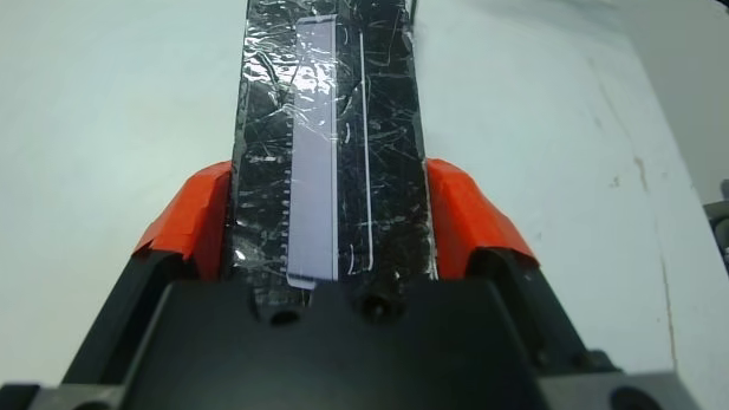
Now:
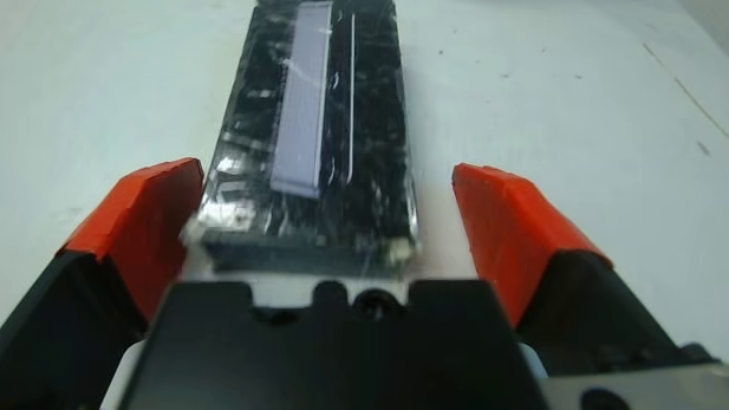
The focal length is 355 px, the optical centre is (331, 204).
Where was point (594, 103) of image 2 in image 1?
[535, 88]
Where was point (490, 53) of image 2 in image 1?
[478, 45]
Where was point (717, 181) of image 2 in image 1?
[598, 146]
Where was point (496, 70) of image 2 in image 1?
[478, 55]
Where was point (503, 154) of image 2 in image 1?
[467, 101]
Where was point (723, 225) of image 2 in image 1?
[590, 166]
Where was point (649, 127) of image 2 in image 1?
[565, 109]
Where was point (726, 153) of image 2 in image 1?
[613, 134]
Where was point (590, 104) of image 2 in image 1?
[532, 88]
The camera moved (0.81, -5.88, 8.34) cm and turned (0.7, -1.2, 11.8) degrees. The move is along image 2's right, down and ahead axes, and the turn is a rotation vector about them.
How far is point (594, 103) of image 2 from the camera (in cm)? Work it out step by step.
Match in image 1: (535, 88)
Lens distortion: small
With the camera's turn undone = (535, 88) rotated by (-0.7, 1.2, -11.8) degrees = (516, 51)
Parallax in x = 516 - 594 = -78 px
Pixels from centre = 516 - 331 = 185 px
Depth = (focal length * move right - pixels from centre * move ahead) / parallax = (355 * 0.81 - 185 * 8.34) / (-78) = (287.55 - 1542.9) / (-78) = -1255.35 / (-78) = 16.1 cm
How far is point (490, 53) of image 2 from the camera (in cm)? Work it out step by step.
Match in image 1: (478, 45)
Lens distortion: small
With the camera's turn undone = (478, 45) rotated by (-0.7, 1.2, -11.8) degrees = (450, 21)
Parallax in x = 450 - 490 = -40 px
Pixels from centre = 450 - 331 = 119 px
Depth = (focal length * move right - pixels from centre * move ahead) / parallax = (355 * 0.81 - 119 * 8.34) / (-40) = (287.55 - 992.46) / (-40) = -704.91 / (-40) = 17.6 cm
